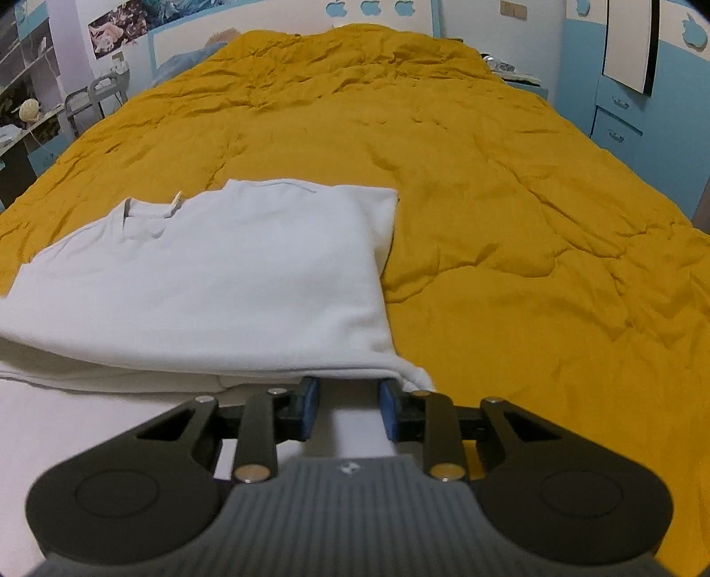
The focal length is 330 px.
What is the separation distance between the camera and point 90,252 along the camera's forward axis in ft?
0.952

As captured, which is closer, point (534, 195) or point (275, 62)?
point (534, 195)

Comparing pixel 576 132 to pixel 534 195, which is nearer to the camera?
pixel 534 195

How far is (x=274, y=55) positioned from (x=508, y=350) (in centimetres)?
127.7

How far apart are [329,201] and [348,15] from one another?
1559 mm

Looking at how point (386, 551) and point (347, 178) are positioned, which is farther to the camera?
point (347, 178)

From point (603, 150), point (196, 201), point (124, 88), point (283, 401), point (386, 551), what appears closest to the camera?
point (386, 551)

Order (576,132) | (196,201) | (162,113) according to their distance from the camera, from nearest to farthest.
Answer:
(196,201), (576,132), (162,113)

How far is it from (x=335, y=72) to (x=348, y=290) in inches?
32.43

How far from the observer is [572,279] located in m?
0.198

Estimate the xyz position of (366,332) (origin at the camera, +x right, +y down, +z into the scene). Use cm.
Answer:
(0.8, 1.5, 15.2)

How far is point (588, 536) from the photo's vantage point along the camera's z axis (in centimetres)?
3.3

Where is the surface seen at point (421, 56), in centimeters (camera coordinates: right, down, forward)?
(25.7, -86.6, 93.5)

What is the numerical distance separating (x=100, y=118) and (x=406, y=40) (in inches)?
63.32

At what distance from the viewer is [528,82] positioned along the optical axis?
1.119 meters

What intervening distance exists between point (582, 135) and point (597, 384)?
0.576 m

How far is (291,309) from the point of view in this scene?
16.4cm

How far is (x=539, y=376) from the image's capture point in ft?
0.479

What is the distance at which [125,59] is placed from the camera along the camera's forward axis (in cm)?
118.6

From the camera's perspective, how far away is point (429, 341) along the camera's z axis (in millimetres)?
173

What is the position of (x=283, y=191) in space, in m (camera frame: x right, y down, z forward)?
(-0.066, -0.106, 0.311)

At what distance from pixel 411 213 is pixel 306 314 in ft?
0.477

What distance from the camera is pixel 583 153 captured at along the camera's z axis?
36.8 cm
